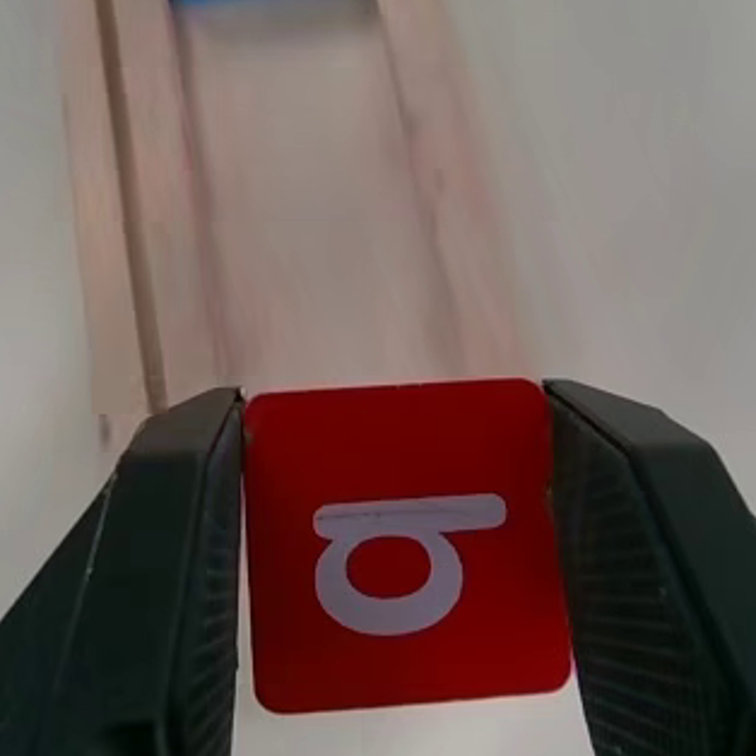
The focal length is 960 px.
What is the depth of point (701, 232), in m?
0.15
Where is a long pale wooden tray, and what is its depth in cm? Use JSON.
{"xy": [290, 222], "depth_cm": 14.7}
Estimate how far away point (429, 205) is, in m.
0.15
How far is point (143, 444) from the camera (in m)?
0.08
